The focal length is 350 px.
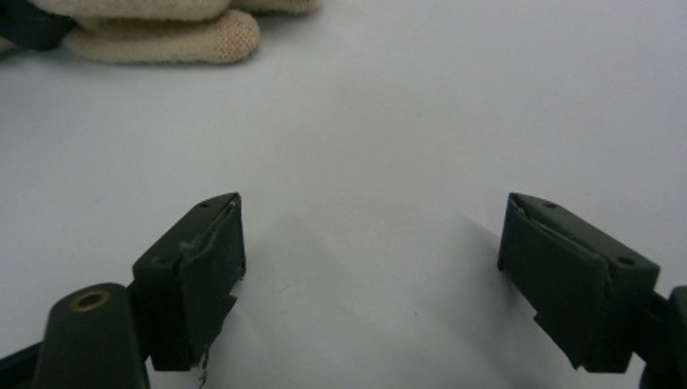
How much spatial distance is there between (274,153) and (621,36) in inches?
6.41

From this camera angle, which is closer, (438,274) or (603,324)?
(603,324)

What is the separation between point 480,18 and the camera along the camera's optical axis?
161mm

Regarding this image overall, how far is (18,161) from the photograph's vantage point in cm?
12.1

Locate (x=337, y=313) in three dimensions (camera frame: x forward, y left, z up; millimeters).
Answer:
(97, 1, -33)

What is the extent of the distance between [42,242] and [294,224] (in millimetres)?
77

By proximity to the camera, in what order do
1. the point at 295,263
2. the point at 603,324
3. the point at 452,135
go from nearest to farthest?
the point at 603,324 → the point at 295,263 → the point at 452,135

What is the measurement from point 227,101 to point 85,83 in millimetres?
59

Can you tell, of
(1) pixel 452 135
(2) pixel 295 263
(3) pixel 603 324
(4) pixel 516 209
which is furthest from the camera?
(1) pixel 452 135

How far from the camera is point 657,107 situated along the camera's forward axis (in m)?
0.14

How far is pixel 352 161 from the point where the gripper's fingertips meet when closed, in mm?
21

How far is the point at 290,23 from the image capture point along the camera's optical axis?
0.16 metres

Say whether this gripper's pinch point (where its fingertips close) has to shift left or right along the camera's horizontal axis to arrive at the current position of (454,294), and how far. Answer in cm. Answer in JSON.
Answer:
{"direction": "right", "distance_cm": 2.3}

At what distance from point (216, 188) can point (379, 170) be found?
2.15 inches

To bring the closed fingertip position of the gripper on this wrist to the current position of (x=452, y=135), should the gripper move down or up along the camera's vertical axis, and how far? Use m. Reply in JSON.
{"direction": "up", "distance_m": 0.028}

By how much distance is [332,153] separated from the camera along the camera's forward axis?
12.3 cm

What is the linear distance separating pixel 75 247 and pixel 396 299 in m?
0.10

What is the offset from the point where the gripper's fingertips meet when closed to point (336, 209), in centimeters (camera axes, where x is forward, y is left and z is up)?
(0.0, 1.1, 0.2)

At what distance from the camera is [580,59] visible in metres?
0.15

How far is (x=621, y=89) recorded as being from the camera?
0.467 feet

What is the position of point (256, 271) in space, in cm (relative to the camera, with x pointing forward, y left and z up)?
(10.3, 2.5, -2.3)

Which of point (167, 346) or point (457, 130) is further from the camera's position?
point (457, 130)

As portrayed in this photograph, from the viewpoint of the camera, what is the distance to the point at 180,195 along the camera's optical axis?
11.4cm

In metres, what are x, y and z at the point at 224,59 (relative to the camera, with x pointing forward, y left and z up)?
(0.141, 0.047, 0.054)

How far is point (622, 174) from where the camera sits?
0.400ft

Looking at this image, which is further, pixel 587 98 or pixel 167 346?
pixel 587 98

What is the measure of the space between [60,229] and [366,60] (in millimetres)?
124
